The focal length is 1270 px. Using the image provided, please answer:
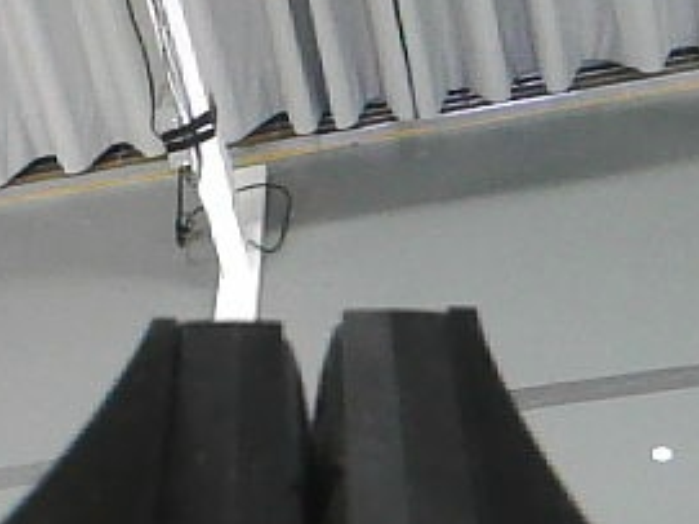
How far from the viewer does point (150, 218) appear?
2.202 m

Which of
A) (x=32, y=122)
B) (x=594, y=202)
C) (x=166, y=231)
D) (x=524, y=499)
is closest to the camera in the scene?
(x=524, y=499)

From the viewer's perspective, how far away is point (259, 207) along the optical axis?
2155 millimetres

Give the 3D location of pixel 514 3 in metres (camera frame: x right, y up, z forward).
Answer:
(0.294, 0.455, 2.237)

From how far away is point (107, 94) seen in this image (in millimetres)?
2342

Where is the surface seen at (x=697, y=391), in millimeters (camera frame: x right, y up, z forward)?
(412, -150, 1573)

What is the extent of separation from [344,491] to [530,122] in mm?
2202

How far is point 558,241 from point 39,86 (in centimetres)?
99.0

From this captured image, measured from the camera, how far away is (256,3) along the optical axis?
2.242 m

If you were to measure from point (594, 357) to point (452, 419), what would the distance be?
1.594m

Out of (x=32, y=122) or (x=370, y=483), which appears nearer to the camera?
(x=370, y=483)

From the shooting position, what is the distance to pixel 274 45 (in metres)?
2.234

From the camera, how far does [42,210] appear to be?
7.602 ft

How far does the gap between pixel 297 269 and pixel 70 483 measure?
1.892m

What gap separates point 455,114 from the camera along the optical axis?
2.290 metres

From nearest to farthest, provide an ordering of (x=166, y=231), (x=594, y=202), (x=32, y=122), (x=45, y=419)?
1. (x=45, y=419)
2. (x=594, y=202)
3. (x=166, y=231)
4. (x=32, y=122)

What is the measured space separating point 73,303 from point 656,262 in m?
0.882

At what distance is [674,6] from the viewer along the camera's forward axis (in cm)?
226.0

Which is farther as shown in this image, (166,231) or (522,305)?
(166,231)

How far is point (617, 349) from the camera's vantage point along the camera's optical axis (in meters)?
1.667

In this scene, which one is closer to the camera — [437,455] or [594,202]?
[437,455]

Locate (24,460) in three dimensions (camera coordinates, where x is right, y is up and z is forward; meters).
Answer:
(-0.420, -0.254, 1.692)

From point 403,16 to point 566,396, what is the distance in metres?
0.834
